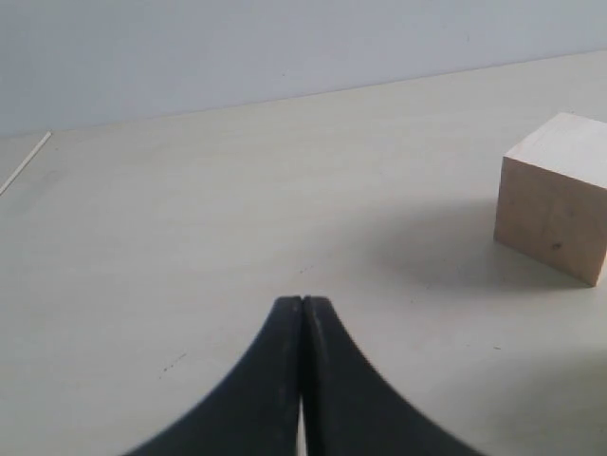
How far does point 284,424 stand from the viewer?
2.59 inches

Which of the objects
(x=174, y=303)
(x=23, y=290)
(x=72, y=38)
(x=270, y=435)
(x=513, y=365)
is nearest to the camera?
(x=270, y=435)

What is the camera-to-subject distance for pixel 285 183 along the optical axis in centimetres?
48.4

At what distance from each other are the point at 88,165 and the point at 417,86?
0.43 m

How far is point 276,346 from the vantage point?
3.53 inches

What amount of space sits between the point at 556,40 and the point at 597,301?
1.458 ft

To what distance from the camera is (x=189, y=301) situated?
368 mm

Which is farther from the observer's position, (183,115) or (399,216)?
(183,115)

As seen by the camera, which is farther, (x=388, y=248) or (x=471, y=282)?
(x=388, y=248)

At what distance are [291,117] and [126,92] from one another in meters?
0.23

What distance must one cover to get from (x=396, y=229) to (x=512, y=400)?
0.543 ft

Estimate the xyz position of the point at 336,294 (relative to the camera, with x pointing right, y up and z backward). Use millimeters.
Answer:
(26, -66, -352)

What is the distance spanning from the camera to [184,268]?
1.314 feet

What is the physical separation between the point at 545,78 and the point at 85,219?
565 mm

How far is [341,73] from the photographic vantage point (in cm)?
64.3

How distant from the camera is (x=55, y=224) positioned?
483mm

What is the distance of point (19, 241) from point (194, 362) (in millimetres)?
264

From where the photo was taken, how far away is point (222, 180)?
0.51m

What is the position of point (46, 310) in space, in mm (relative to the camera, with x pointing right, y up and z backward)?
(-208, -84, -385)

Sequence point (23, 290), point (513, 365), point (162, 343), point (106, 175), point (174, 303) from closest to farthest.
point (513, 365)
point (162, 343)
point (174, 303)
point (23, 290)
point (106, 175)

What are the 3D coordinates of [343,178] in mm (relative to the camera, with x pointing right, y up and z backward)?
(43, 29, -477)

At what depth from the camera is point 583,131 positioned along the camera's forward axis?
1.113 ft

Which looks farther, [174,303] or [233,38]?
[233,38]
